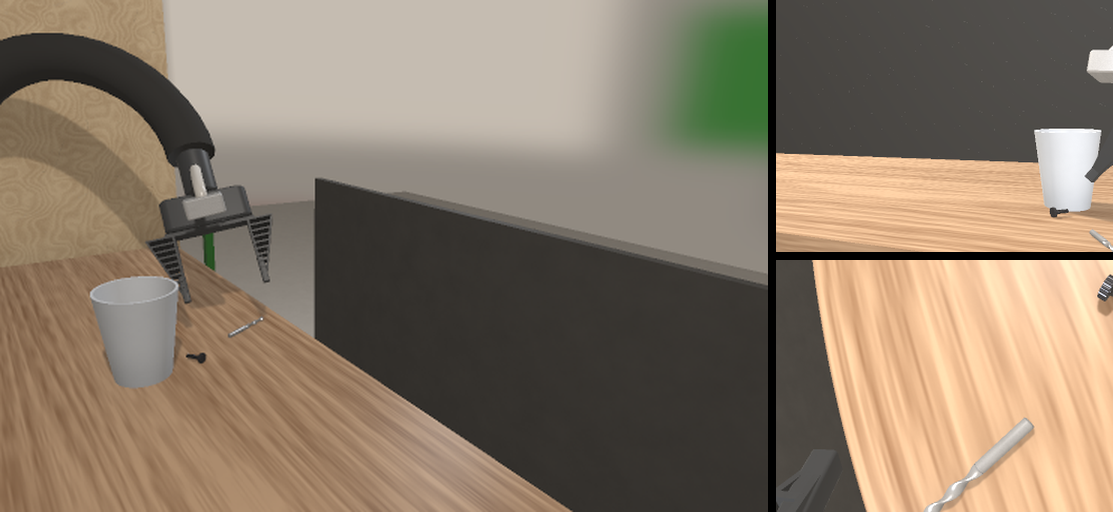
the spot at pixel column 1059, row 383 distance to camera: 15.5 cm
depth of the spot at pixel column 1034, row 467: 15.3 cm
farthest of the spot at pixel column 892, row 328 and the spot at pixel column 1012, row 382: the spot at pixel column 892, row 328
measured depth of the spot at pixel column 979, row 399: 16.6 cm
the spot at pixel column 1006, row 419 distance from lens: 16.0 cm
the spot at pixel column 918, row 310 z distance from camera: 18.3 cm
